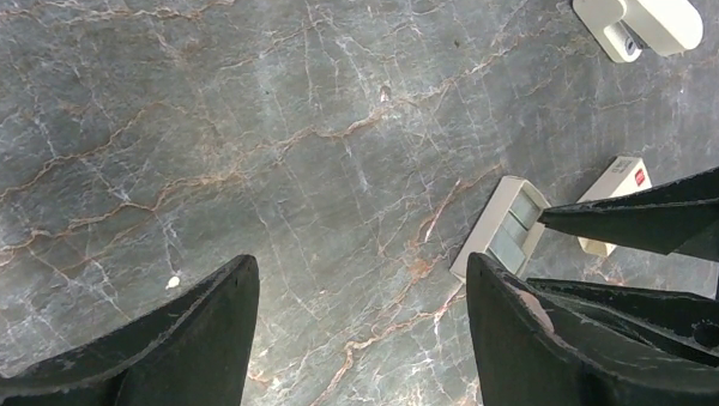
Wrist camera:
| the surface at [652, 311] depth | 181 millimetres |
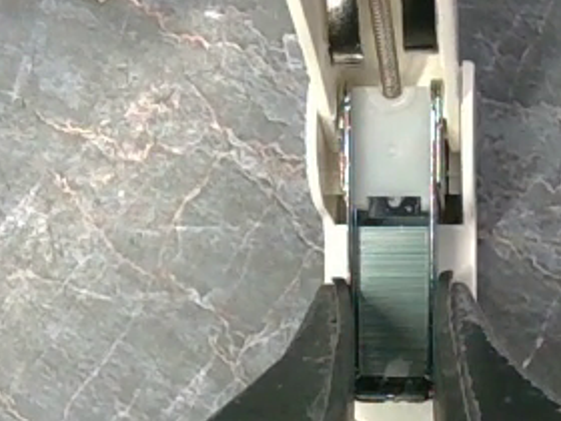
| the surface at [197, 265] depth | 169 millimetres |
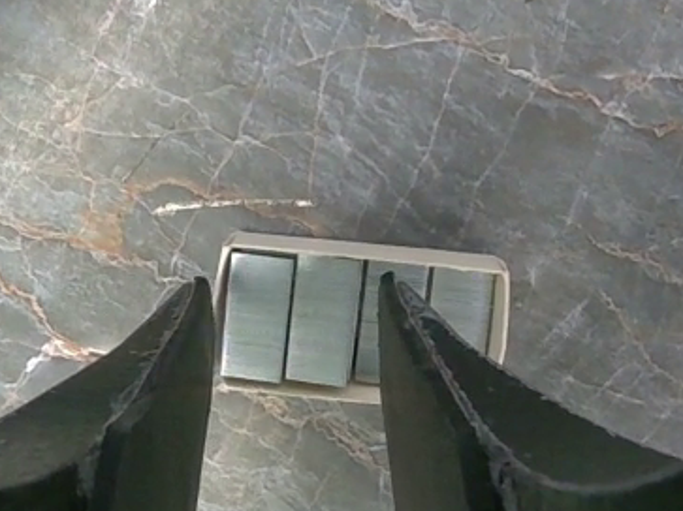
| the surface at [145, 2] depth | 160 millimetres |
